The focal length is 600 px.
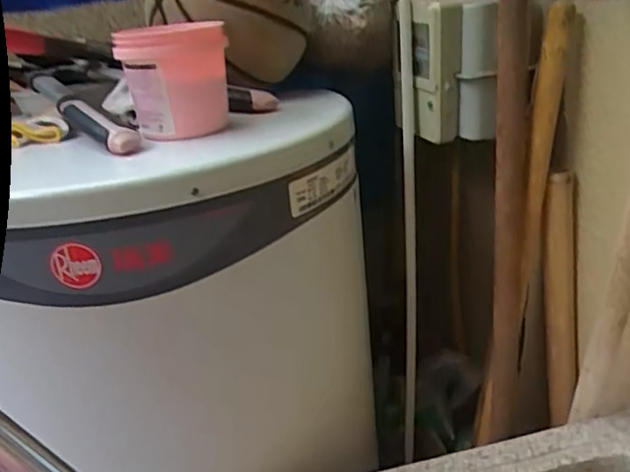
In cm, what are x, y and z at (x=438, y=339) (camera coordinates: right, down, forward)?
(25.1, 21.0, 121.6)

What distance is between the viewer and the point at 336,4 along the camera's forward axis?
2.734 feet

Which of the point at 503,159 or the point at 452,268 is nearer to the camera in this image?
the point at 503,159

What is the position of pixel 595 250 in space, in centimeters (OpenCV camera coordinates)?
(39.2, 2.0, 83.5)

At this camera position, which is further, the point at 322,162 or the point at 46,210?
the point at 322,162

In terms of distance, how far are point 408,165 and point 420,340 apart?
0.398 metres

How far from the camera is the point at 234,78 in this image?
2.556ft

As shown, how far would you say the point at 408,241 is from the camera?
3.838ft

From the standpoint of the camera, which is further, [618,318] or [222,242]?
[618,318]

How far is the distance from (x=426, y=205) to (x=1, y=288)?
0.729 metres

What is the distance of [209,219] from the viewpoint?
56.7 centimetres

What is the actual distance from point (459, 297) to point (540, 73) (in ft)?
1.618

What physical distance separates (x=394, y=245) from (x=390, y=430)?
35.2 cm

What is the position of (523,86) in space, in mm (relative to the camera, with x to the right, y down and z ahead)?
(293, -211, 840)

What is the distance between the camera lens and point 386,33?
0.855 meters

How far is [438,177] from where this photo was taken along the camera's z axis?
1026 mm

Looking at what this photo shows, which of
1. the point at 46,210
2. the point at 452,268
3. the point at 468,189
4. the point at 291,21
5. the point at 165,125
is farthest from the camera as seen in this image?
the point at 452,268

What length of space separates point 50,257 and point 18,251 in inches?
1.15

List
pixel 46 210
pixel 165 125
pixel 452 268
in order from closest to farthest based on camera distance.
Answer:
1. pixel 46 210
2. pixel 165 125
3. pixel 452 268

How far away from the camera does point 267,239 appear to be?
2.010ft

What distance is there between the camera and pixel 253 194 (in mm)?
581

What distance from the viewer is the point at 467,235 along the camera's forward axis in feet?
3.555

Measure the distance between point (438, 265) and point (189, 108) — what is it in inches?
26.74
